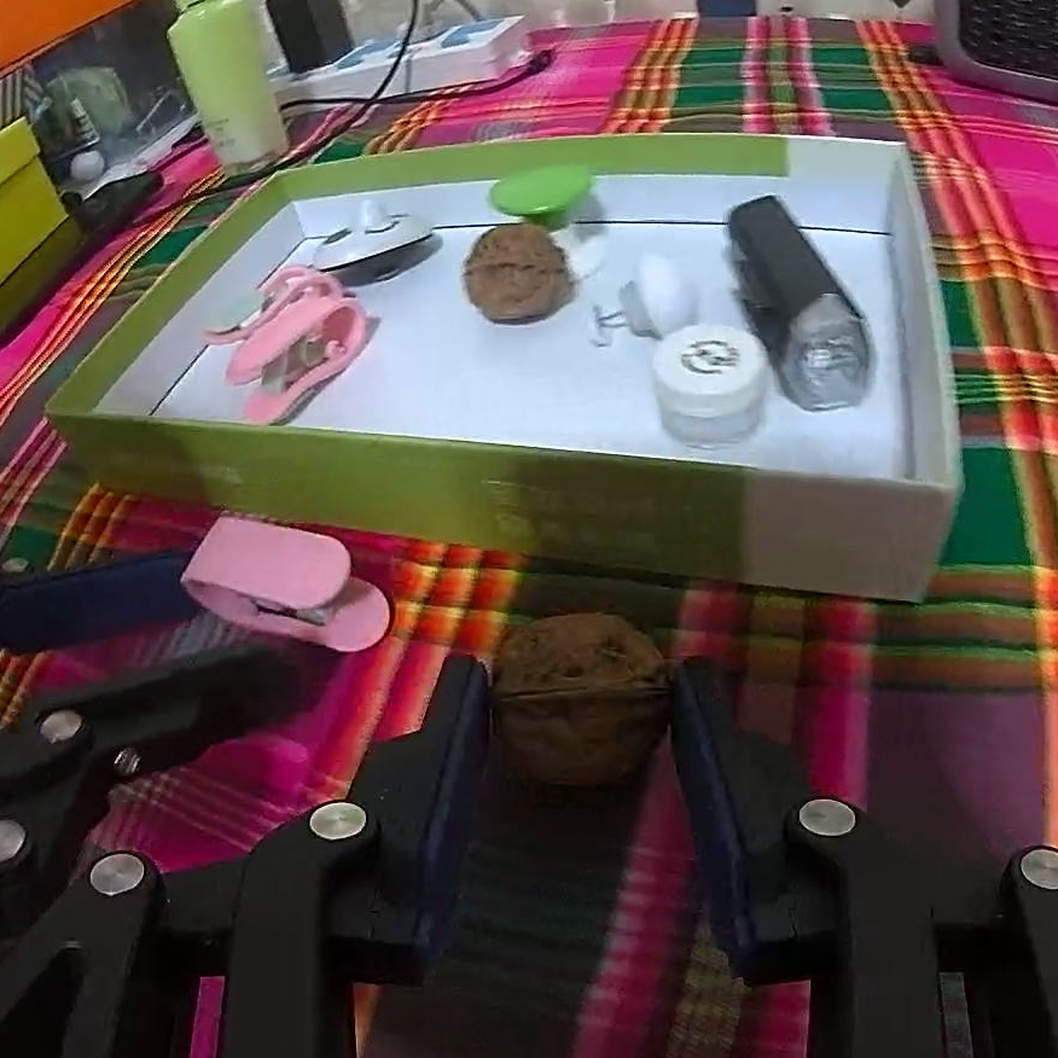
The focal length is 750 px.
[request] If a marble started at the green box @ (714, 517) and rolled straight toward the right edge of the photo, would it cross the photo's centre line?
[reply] No
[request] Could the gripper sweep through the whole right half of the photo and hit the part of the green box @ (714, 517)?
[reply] Yes
